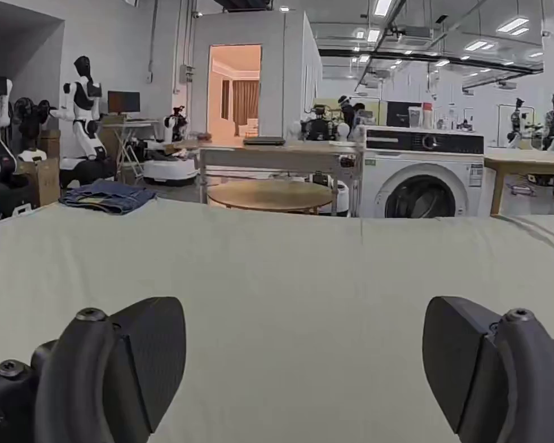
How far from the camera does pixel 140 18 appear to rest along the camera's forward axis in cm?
503.9

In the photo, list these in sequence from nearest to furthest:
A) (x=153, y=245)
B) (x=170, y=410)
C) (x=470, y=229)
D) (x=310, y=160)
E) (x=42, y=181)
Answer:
(x=170, y=410), (x=153, y=245), (x=470, y=229), (x=310, y=160), (x=42, y=181)

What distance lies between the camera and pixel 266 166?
5.120 ft

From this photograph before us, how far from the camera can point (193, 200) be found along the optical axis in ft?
10.64

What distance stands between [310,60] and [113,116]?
4.33 meters

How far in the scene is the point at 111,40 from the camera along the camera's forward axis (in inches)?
178.00

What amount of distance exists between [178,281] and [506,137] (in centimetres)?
732.9

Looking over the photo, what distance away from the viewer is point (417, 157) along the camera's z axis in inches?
50.97

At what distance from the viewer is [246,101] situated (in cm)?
652.0

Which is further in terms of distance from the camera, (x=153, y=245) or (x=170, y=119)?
(x=170, y=119)

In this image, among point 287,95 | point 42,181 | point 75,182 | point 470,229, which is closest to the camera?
point 470,229

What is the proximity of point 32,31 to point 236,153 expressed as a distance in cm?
489.0

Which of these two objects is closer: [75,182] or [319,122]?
[319,122]

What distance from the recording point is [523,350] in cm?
7.2

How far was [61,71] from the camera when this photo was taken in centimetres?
370.1

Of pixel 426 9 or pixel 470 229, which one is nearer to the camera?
pixel 470 229

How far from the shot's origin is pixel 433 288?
553mm

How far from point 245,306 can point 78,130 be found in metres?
3.61

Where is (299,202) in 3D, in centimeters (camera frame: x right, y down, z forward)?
(11.7, -10.0, 169.0)

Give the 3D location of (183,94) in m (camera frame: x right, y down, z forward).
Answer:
(-1.911, -2.450, 5.865)

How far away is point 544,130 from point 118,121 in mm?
6996

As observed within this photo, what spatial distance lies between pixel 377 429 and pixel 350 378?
0.272 ft

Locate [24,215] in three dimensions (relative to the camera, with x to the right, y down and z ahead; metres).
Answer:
(-0.736, 0.024, 0.763)
